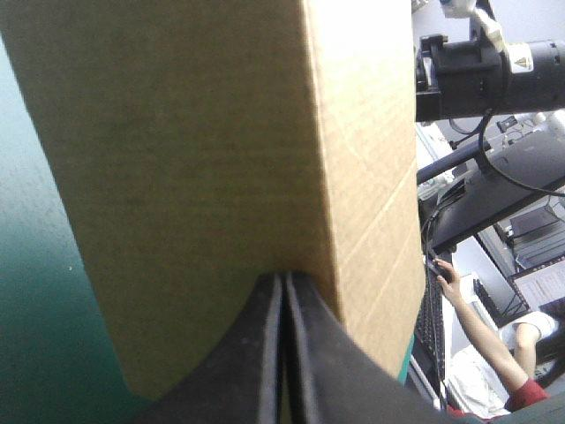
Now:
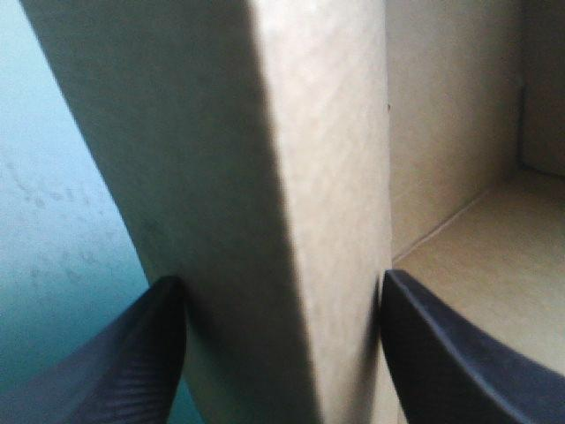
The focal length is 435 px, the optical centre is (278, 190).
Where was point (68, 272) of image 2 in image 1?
out of view
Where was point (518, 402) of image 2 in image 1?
on the gripper
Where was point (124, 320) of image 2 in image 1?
on the gripper
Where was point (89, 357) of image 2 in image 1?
on the gripper
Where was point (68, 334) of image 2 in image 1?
out of view
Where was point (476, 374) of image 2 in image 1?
on the gripper
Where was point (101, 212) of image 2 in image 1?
out of view
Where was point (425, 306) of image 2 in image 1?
on the gripper
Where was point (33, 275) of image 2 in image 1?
out of view
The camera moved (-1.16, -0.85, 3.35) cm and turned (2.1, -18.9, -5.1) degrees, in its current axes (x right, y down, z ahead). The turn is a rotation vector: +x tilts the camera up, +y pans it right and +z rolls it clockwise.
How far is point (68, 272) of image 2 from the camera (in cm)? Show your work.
Match in image 1: out of view, so can't triangulate
Estimated depth ≈ 27.8 cm
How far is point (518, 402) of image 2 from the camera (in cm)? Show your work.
Match in image 1: it moves with the camera, so can't triangulate
Estimated depth ≈ 6.2 cm
